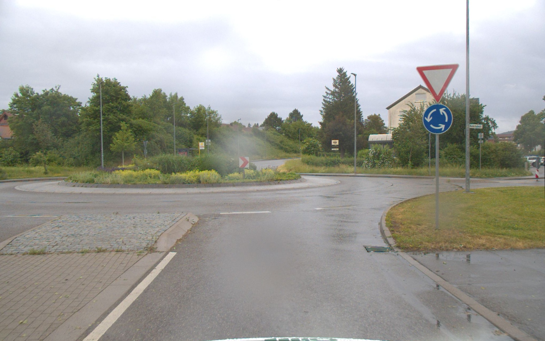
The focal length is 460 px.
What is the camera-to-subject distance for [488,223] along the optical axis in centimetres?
1006

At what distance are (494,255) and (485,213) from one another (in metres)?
4.48

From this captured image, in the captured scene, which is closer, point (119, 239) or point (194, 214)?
point (119, 239)

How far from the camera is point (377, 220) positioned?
11.5 m

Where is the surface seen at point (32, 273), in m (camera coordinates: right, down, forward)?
(-3.34, 1.38, 6.27)

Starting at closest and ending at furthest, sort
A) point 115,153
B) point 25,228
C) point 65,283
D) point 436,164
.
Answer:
point 65,283 < point 25,228 < point 436,164 < point 115,153

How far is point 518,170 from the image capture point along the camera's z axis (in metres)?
40.3

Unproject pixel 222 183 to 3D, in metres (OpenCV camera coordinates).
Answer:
(-2.49, 0.68, 21.08)

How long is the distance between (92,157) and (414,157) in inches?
1498

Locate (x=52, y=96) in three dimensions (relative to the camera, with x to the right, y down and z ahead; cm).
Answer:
(-3054, -921, 6249)

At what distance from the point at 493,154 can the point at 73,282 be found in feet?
135

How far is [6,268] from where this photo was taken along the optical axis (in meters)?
6.58

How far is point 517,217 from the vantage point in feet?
35.7

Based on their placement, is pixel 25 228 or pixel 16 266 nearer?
pixel 16 266

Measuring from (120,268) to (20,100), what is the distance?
64.4 metres

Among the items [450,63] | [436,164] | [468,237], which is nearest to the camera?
[468,237]

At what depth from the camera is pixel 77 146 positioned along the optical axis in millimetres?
60561

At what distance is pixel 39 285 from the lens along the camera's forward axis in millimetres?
5663

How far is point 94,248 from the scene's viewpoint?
25.3 ft

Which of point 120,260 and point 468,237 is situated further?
point 468,237

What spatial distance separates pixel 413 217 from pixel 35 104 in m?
64.0

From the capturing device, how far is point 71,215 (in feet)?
37.7

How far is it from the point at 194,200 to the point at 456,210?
8423 mm
